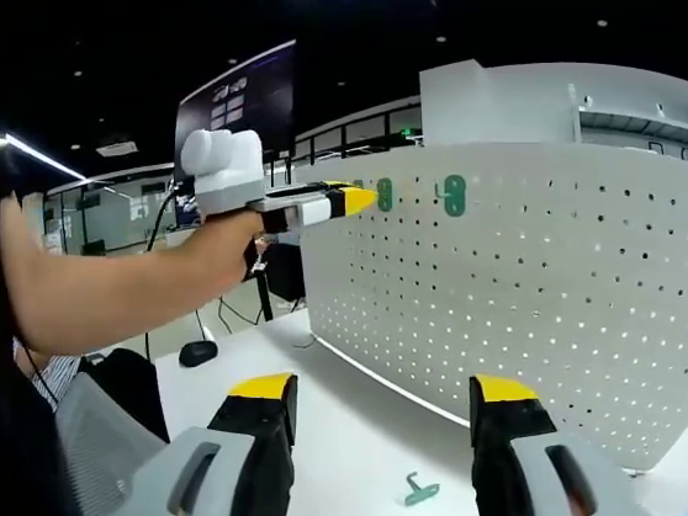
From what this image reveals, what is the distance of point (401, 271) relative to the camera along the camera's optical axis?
1.111ft

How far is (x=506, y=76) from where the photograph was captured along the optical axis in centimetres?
184.3

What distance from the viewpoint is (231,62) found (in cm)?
204.8

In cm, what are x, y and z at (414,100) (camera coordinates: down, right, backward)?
(-236.3, 98.7, -326.8)

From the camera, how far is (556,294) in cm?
18.4

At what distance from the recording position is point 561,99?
58.42 inches

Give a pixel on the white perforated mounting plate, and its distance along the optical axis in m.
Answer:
(560, 286), 0.180 m

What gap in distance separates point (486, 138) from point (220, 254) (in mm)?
2848

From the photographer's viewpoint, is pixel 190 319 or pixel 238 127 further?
pixel 190 319

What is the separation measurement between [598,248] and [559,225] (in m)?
0.045

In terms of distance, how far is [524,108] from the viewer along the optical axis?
1827mm

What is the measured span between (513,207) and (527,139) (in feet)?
8.552

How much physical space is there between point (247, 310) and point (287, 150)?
7.798ft

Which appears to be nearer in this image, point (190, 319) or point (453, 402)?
point (453, 402)

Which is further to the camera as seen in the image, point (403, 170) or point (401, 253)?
point (401, 253)

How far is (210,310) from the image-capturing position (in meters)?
2.632

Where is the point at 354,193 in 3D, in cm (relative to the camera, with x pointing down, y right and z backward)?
(-6.6, 1.0, -26.5)

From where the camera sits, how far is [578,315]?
166 millimetres
